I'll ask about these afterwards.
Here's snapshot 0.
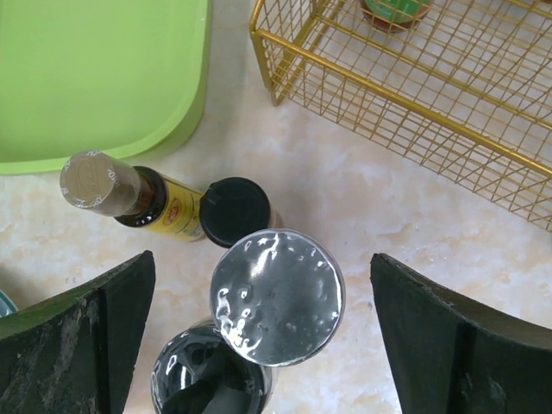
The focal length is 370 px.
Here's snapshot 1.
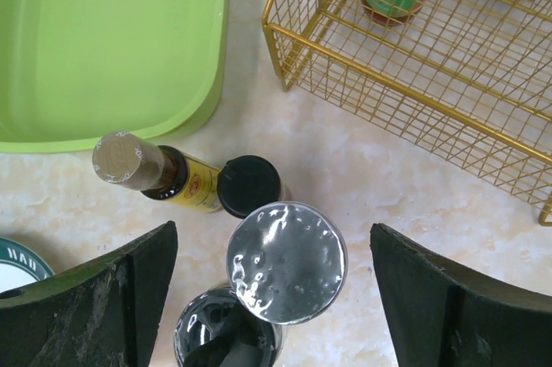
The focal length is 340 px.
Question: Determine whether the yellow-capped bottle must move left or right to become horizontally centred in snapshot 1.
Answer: Right.

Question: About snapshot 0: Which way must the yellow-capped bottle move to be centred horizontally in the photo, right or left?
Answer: Right.

